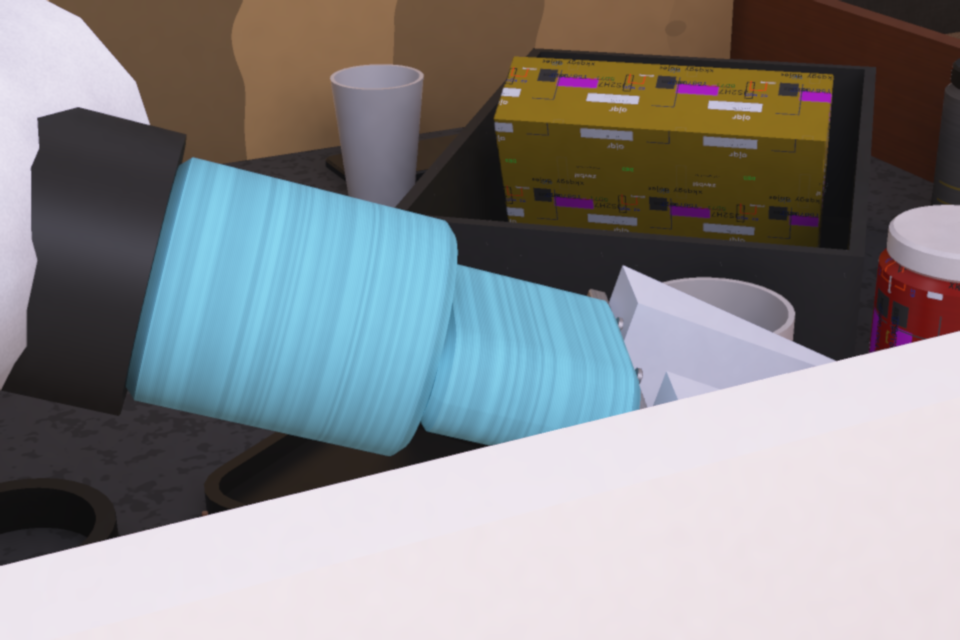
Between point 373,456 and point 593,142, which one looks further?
point 593,142

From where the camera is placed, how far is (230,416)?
0.416 m

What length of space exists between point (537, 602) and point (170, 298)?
191 mm

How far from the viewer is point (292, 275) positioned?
39.6 centimetres

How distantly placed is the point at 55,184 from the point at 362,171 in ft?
2.584

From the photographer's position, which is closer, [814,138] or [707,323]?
[707,323]

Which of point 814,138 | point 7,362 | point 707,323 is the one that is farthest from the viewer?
point 814,138

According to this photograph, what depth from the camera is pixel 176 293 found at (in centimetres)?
39.0

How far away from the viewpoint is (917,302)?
0.743m

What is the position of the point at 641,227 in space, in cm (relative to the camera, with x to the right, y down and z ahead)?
(10.5, -6.0, 97.7)

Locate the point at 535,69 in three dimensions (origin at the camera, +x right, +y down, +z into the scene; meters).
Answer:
(0.035, -0.159, 0.958)

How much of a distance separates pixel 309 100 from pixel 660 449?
1112 mm

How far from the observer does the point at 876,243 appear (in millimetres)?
1120

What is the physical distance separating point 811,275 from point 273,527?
614 millimetres

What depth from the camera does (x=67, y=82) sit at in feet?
1.355

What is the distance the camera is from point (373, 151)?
1.154 metres

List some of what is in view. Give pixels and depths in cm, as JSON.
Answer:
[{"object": "box", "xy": [665, 149], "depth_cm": 92.0}]

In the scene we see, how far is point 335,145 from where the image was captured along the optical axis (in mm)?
1341
